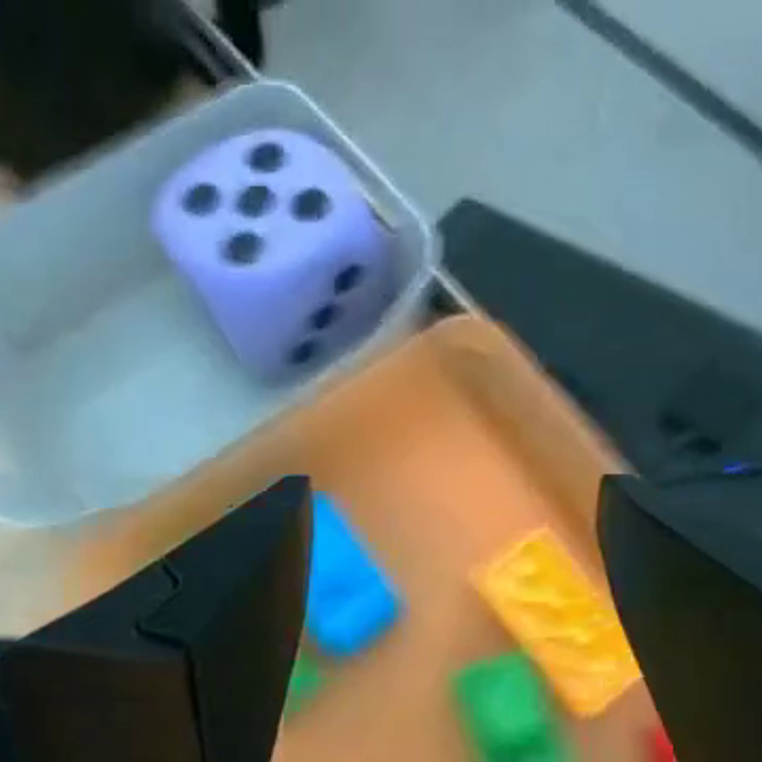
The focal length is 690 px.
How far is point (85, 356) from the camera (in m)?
0.34
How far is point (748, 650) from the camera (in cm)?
6.8
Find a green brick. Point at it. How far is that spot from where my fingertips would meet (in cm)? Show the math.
Where the fingertips would meet: at (453, 500), depth ≈ 10.9 cm
Green brick: at (500, 691), depth ≈ 24.7 cm
Ahead = object depth − fingertip depth = 24.7 − 10.9 = 13.8 cm
Right of the fingertips ≈ 3.1 cm
Down from the fingertips ≈ 9.3 cm
Total distance = √(ahead² + right² + down²) = √(13.8² + 3.1² + 9.3²) = 16.9 cm
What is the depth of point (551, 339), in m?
0.74
